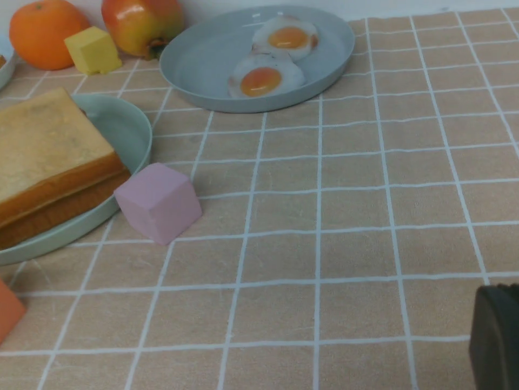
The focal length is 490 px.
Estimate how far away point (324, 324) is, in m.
0.266
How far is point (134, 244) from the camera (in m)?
0.324
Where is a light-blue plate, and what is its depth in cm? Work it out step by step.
Pixel: (202, 54)
Opposite edges: (162, 73), (353, 46)
Apparent span = sqrt((353 - 162)^2 + (73 - 46)^2) = 193 px
Real span: about 18.3 cm
Depth = focal length * real span / apparent span = 490 * 18.3 / 193 = 46.5 cm
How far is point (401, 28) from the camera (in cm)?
51.7
